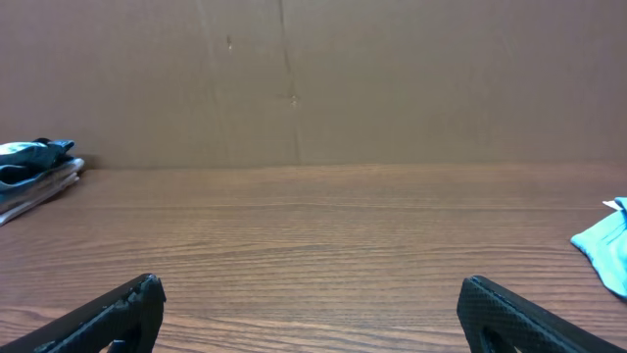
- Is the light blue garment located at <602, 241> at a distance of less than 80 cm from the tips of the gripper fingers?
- Yes.
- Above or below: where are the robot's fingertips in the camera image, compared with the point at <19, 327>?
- Above.
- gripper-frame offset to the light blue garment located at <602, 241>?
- Right by 32.7 cm, down by 14.5 cm, forward by 22.3 cm.
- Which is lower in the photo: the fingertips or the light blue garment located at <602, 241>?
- The fingertips.
